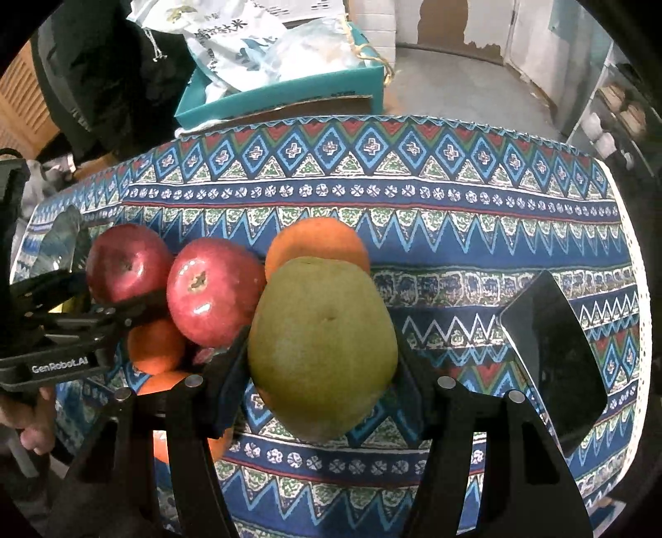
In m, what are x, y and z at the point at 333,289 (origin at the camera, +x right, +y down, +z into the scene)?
(0.005, 0.007, 0.088)

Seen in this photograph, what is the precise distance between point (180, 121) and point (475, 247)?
45.0 centimetres

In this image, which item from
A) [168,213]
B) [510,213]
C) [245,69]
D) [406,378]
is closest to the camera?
[406,378]

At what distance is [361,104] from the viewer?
1.145ft

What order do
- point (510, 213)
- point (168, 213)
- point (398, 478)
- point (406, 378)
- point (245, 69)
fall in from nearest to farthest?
point (406, 378)
point (398, 478)
point (510, 213)
point (168, 213)
point (245, 69)

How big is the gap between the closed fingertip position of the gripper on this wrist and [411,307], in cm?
7.4

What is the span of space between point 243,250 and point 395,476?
178 millimetres

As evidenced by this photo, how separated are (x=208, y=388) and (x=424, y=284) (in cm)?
15.4

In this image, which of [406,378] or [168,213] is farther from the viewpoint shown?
[168,213]

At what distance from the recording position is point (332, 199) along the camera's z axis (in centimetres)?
20.0

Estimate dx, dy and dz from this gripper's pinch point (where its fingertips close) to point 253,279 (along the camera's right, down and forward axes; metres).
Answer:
(-0.039, -0.030, 0.014)

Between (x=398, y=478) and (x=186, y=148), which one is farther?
(x=186, y=148)

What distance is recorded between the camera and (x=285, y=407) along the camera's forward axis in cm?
8.0

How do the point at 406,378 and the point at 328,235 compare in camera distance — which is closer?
the point at 406,378

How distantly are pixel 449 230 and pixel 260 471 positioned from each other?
228 millimetres

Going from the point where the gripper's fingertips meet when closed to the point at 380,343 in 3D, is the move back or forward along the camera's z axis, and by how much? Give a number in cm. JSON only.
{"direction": "back", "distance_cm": 4.6}

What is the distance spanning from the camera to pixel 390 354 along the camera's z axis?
8.6 centimetres

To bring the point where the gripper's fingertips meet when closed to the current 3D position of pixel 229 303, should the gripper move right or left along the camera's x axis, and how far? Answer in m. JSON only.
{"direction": "left", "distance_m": 0.050}

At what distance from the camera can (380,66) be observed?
0.942 feet

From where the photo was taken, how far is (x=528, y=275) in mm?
158

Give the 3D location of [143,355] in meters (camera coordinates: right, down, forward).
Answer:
(-0.114, 0.057, 0.130)

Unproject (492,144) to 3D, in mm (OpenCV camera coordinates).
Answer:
(163, -117, 180)

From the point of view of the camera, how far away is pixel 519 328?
0.14 meters

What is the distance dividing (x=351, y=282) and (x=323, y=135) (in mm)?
169

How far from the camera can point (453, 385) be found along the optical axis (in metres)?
0.07

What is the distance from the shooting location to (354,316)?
0.270 feet

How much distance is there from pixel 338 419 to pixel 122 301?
0.447 ft
